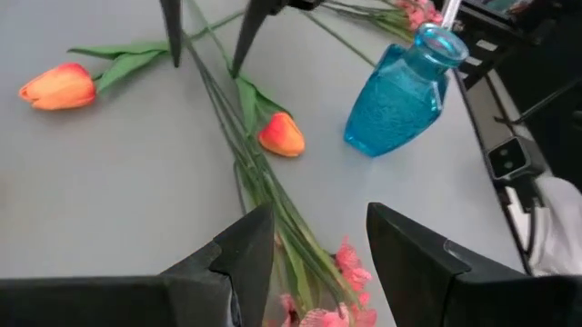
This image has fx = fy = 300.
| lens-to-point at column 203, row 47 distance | 32.5 centimeters |
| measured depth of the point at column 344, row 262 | 24.2 centimeters |
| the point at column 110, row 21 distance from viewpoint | 30.2 centimeters |
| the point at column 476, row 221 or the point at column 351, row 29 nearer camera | The point at column 476, row 221 |
